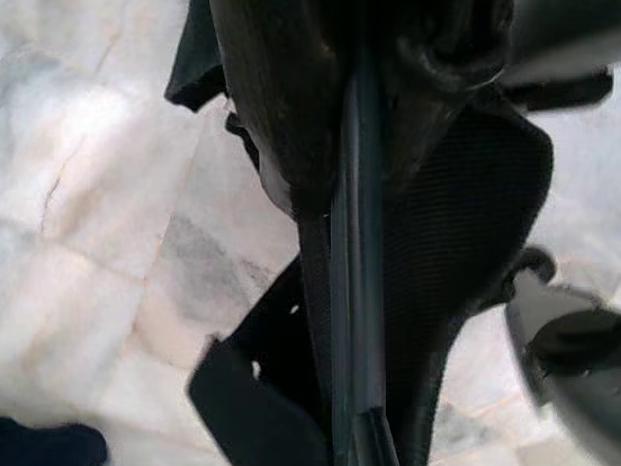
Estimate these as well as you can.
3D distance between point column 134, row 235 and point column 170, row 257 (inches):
2.7
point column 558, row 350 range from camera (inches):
14.7
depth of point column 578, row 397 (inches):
13.0
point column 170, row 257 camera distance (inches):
29.1
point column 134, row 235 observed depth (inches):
29.1
